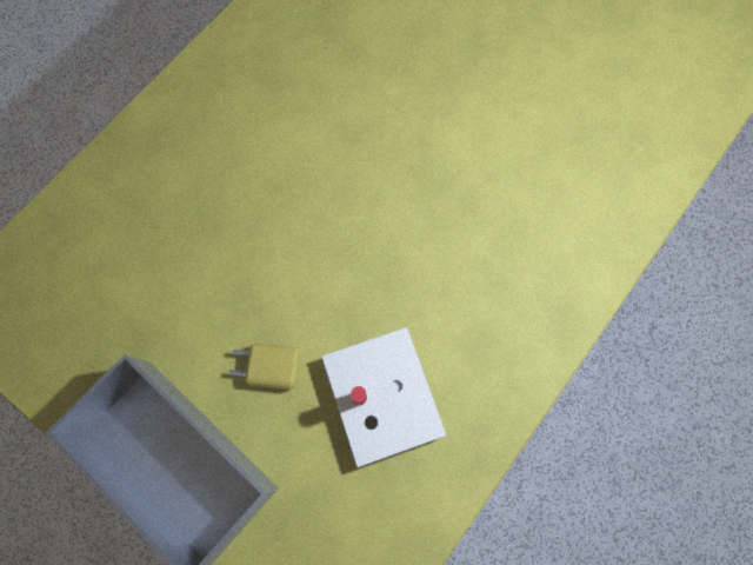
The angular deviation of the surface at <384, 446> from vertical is 90°.
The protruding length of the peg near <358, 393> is 0.05 meters.
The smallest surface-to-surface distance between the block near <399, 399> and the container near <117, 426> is 0.07 meters.
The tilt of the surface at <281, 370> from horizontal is 0°.
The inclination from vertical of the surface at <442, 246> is 90°.
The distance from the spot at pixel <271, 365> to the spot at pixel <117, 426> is 0.15 meters.
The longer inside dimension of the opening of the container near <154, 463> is 0.16 meters.
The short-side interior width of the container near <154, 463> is 0.08 meters.
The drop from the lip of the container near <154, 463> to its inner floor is 0.06 meters.
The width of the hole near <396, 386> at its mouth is 0.01 meters.
